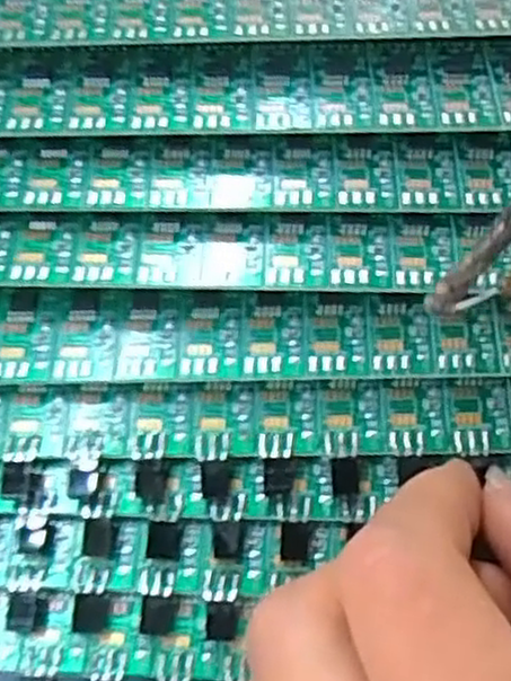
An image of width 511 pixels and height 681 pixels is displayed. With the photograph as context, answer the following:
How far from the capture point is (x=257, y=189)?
0.160m

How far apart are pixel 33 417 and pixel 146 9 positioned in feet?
0.280

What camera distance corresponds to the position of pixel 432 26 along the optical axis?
16.6 cm

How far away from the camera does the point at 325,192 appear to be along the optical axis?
161mm

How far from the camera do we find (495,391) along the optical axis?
0.521 ft

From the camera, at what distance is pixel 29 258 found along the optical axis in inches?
6.29

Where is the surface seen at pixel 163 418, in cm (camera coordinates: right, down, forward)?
(-1.8, 1.5, 16.0)

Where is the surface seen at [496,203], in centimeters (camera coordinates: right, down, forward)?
(4.6, -2.6, 16.0)

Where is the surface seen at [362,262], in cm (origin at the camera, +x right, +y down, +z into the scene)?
(2.0, -1.5, 15.7)

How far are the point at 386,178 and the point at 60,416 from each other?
78 millimetres

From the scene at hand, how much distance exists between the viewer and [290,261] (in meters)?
0.158

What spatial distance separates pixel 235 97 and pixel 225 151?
0.43 inches

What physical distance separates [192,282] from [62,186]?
0.106ft

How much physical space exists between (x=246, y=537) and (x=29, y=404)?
4.9 centimetres

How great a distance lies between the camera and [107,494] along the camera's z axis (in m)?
0.159

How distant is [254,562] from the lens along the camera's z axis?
0.156 metres

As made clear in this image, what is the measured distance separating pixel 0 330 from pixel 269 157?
63mm

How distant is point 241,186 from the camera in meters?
0.161
